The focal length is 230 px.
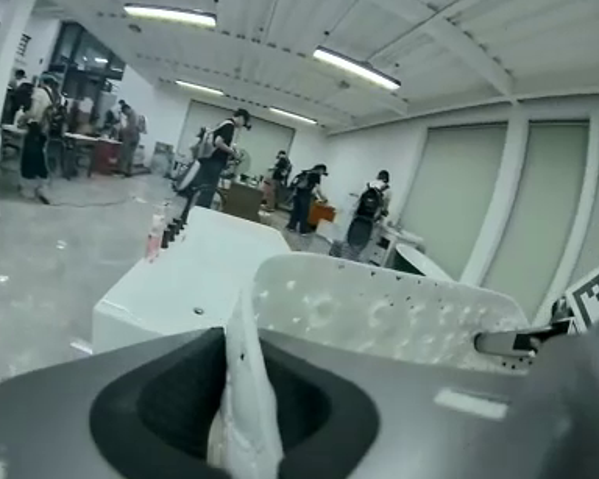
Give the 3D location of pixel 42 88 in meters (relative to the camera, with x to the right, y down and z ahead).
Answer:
(-2.618, -1.623, 1.190)

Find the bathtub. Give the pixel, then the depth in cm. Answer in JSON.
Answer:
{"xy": [187, 280], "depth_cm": 78.2}

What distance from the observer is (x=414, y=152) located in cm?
396.1

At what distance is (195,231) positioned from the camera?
1271mm

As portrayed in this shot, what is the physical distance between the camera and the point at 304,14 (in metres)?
2.066

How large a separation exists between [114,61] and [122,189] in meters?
2.997

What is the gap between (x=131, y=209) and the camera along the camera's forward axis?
2.575 m

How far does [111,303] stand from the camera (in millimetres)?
485

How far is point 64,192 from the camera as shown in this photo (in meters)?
2.071

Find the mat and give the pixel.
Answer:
(389, 311)

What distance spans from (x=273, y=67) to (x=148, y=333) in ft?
14.897

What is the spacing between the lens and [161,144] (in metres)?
4.099

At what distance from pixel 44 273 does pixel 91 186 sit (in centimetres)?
268.7

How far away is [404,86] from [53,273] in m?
4.763

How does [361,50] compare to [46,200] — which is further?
[361,50]

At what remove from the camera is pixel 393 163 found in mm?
4360

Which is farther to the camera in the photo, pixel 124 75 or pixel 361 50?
pixel 124 75

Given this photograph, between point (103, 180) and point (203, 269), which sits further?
point (103, 180)

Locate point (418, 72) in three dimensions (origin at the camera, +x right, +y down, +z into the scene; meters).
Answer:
(1.760, -2.144, 2.752)
